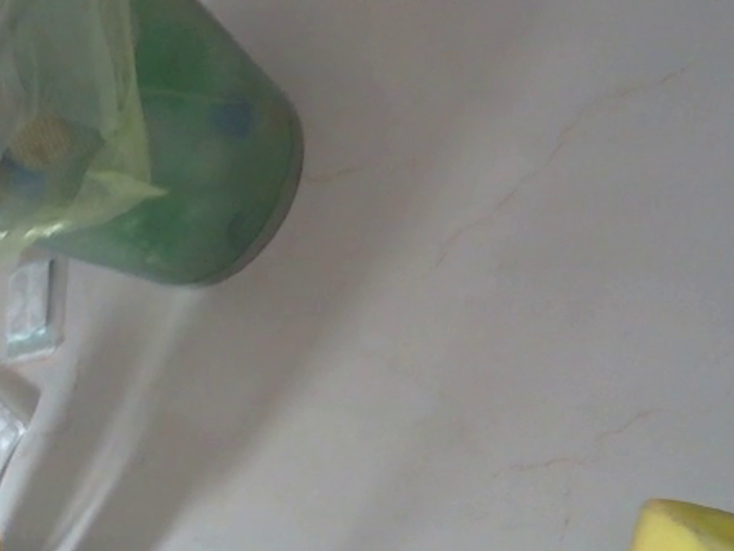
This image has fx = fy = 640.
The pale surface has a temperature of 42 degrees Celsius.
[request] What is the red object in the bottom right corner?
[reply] The object in the bottom right corner is yellow, not red, and too little of it shows to say what it is.
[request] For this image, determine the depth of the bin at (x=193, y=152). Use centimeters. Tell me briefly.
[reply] 43.3 cm or so.
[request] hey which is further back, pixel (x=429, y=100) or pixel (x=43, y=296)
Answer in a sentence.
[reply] I'd go with pixel (x=43, y=296).
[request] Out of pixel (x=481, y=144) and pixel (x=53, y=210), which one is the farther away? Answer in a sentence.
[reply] Pixel (x=481, y=144) lies farther out.
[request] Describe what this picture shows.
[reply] A green translucent container with a thin plastic bag over it lies at the upper left of a pale, veined surface, with small silvery items at the left edge and part of a yellow object in a corner.
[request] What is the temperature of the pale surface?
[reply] The pale surface is at 42 degrees Celsius.
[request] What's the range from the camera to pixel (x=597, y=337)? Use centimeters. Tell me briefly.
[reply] 40.4 cm, roughly.
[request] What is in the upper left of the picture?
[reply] A green translucent container with a plastic bag
